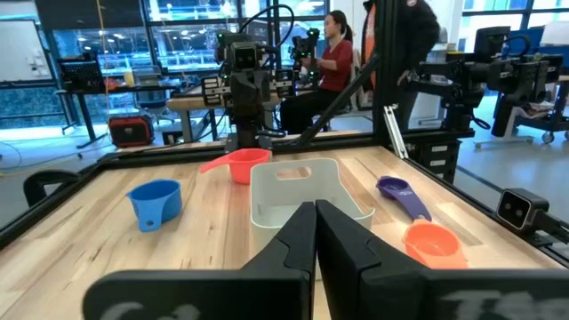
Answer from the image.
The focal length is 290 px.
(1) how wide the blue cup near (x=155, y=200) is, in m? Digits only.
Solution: 0.073
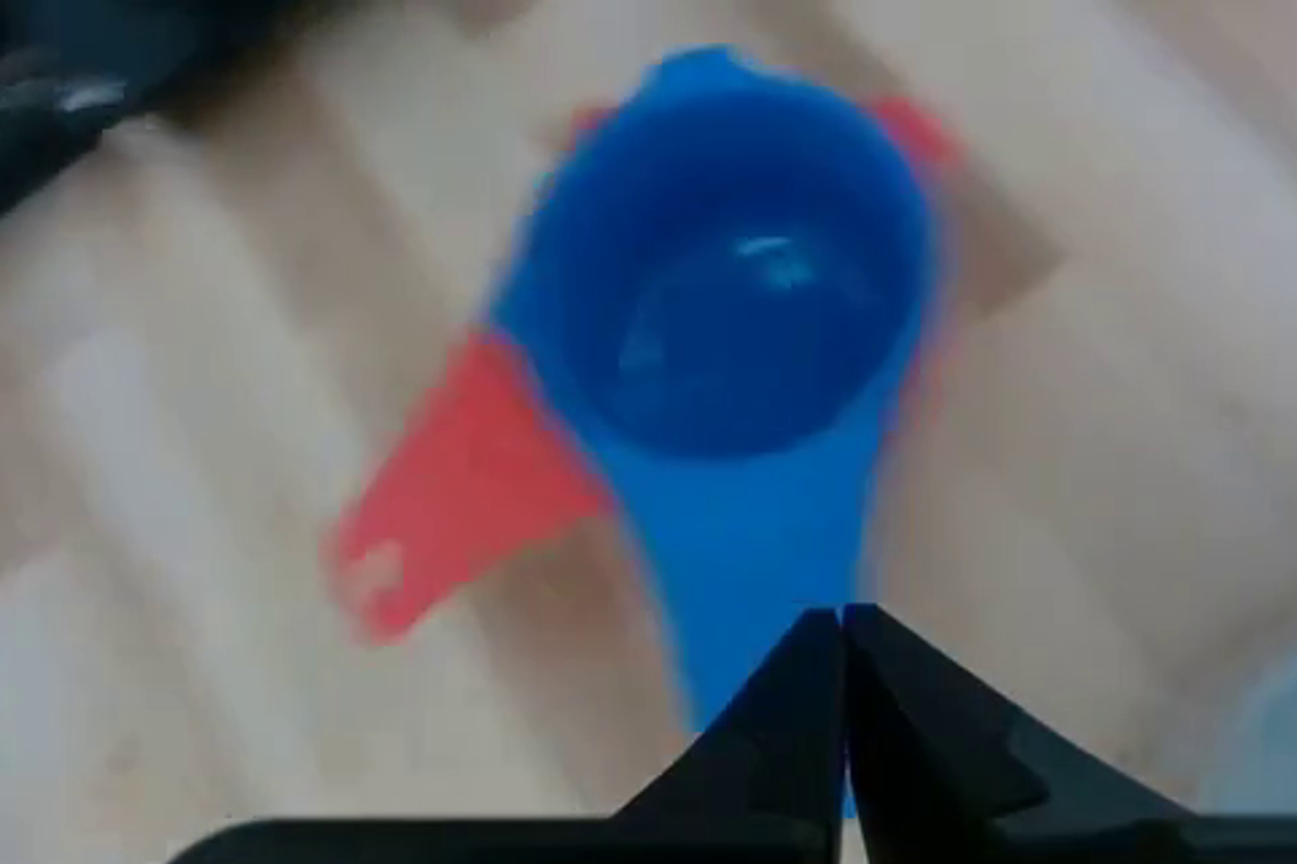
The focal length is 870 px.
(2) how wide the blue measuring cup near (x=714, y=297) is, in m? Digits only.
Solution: 0.070
